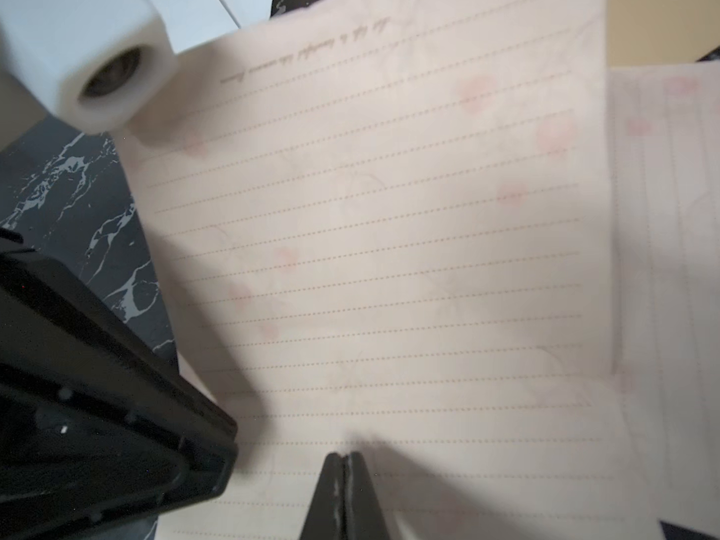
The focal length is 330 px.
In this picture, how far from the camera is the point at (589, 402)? approx. 8.7 centimetres
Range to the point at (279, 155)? approx. 9.9 centimetres
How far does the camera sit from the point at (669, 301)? approx. 9.5 centimetres
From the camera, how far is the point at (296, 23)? approx. 9.3 centimetres
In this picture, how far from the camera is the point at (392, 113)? approx. 9.5 centimetres
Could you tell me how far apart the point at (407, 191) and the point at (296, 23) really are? approx. 5.3 centimetres
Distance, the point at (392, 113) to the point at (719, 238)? approx. 9.8 centimetres
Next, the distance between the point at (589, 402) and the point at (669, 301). approx. 3.6 centimetres
